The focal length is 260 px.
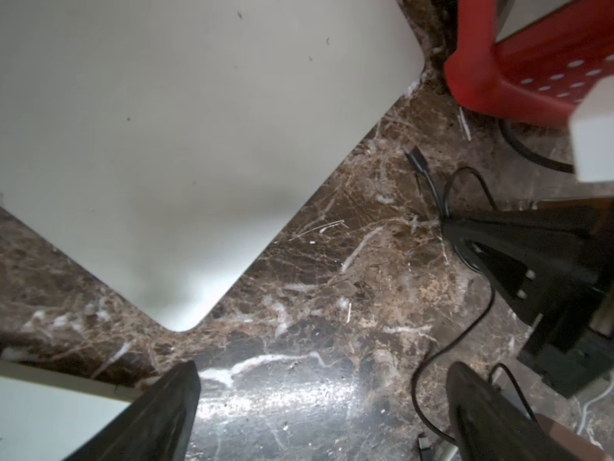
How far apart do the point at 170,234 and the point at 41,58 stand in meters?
0.08

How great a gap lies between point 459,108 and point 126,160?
223 mm

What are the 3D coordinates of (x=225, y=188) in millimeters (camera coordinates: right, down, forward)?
(-39, -19, 128)

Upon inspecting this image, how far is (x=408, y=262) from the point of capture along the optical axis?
0.620 ft

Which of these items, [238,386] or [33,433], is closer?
[33,433]

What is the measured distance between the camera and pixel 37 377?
0.360 ft

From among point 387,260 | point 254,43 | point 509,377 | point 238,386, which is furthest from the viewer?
point 509,377

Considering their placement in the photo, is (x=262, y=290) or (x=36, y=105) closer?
(x=36, y=105)

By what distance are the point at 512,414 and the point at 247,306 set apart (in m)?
0.12

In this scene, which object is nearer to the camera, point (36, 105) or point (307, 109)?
point (36, 105)

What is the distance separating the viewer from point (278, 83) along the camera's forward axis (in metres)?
0.13

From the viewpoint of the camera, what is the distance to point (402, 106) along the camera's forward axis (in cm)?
17.8

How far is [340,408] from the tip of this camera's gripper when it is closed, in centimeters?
10.4

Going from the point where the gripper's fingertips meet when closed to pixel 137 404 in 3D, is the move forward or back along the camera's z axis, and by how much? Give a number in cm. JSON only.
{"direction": "back", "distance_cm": 1.9}

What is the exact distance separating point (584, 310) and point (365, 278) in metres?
0.12

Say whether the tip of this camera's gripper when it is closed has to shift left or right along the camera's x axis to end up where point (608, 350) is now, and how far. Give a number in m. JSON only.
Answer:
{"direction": "right", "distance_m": 0.121}

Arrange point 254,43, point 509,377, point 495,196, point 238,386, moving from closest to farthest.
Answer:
point 254,43 → point 238,386 → point 495,196 → point 509,377

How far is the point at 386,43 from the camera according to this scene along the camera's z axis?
15.4 cm

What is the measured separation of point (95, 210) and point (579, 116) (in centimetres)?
18.8

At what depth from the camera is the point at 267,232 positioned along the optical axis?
0.450 ft

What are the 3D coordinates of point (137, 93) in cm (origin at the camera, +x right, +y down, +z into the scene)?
(-7.2, -5.4, 11.3)

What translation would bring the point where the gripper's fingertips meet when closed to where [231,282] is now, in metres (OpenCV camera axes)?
(-0.043, -0.026, 0.037)

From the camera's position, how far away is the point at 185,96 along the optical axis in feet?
0.39

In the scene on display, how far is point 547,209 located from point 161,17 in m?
0.22

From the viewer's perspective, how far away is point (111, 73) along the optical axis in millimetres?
110

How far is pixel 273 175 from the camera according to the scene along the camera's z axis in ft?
0.45

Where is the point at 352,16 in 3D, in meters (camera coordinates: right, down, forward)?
(0.026, -0.113, 0.145)
